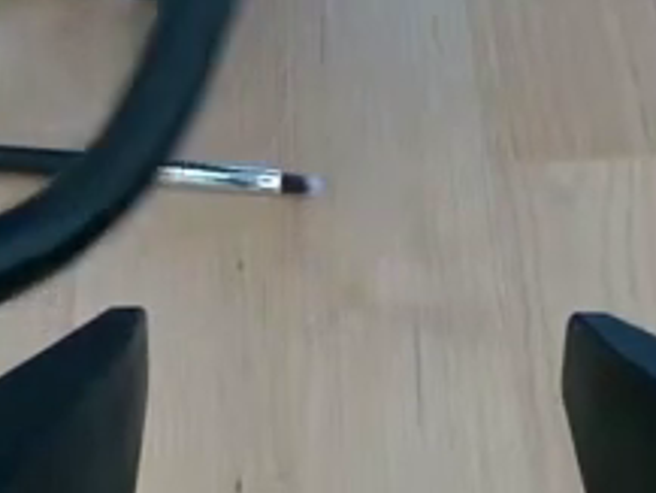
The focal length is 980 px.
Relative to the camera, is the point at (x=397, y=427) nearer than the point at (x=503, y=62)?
Yes

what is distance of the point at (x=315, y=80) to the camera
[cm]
23.5 cm from the camera.

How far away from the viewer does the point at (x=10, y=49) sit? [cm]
Roughly 24.0 cm from the viewpoint.

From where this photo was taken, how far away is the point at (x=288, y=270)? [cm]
Approximately 21.7 cm.

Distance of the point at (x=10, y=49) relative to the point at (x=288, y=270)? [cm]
Approximately 9.3 cm.

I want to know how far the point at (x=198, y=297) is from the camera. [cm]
Roughly 21.5 cm from the viewpoint.

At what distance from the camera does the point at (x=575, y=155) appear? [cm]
The camera is 22.6 cm from the point at (x=575, y=155).

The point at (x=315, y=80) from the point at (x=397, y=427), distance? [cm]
roughly 8.5 cm

